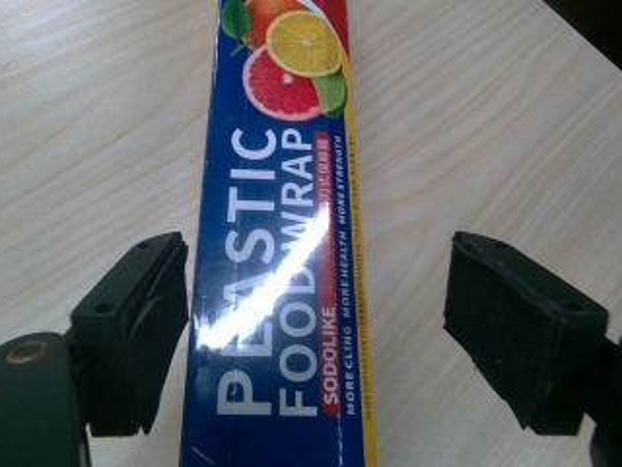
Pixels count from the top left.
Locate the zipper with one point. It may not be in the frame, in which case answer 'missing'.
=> missing
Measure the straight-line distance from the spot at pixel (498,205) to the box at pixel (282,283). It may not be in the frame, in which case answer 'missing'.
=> 14.4 cm.
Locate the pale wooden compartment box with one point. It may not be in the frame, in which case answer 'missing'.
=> missing
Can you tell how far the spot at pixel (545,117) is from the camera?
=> 24.8 cm.
